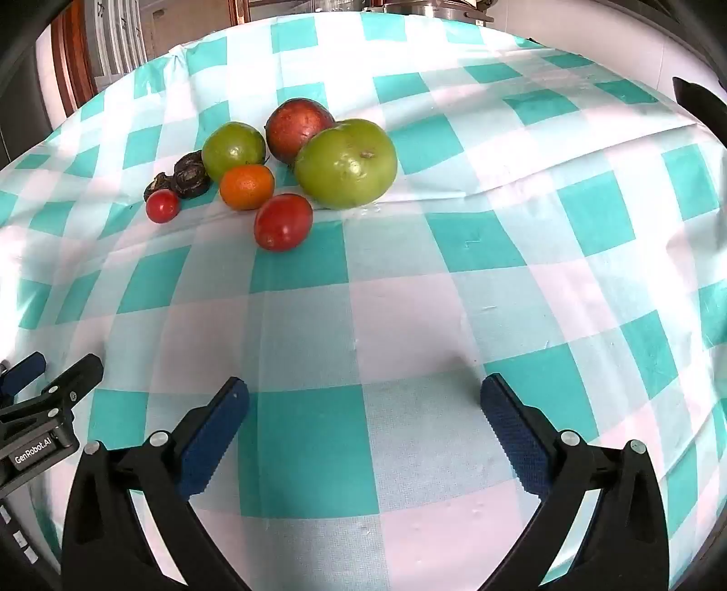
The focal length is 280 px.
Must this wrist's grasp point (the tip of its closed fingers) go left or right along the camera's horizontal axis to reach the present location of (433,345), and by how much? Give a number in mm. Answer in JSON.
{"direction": "right", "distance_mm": 30}

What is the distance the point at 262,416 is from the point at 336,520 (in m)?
0.054

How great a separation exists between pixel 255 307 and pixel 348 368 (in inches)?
2.41

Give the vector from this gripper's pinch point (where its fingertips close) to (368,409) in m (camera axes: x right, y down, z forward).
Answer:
(0.000, 0.008, -0.019)

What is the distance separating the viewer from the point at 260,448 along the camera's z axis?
0.099 meters

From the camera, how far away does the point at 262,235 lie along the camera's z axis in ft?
0.491

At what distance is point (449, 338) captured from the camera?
0.423 ft

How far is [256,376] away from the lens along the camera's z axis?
0.388 ft

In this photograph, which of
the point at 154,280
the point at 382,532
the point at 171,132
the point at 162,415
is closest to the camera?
the point at 382,532

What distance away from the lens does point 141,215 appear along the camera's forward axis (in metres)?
0.213

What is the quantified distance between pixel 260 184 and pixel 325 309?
0.359ft

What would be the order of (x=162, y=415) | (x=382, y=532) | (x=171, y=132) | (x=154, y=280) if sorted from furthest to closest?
(x=171, y=132)
(x=154, y=280)
(x=162, y=415)
(x=382, y=532)

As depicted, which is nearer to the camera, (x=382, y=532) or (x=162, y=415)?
(x=382, y=532)

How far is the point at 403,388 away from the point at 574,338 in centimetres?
10.3

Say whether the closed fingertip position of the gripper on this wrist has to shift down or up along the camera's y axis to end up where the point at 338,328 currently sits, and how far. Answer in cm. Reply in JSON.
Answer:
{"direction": "up", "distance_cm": 2.4}

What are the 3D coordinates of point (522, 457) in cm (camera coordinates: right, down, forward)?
(4.9, 4.9, 6.7)

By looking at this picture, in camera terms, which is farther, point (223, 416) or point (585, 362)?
point (585, 362)

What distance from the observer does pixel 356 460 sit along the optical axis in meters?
0.097

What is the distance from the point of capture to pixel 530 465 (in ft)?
0.202

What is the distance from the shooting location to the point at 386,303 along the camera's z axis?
0.141 meters

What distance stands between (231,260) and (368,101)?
0.233 m

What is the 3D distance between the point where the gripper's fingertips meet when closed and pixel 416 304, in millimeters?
44

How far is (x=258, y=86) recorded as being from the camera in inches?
9.13

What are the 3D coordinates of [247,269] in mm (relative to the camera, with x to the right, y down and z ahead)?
(-71, -19, 158)

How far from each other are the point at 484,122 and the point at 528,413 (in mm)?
217

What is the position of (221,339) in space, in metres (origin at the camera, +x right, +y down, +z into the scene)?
(-0.074, 0.020, 0.130)

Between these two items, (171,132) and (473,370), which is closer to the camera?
(473,370)
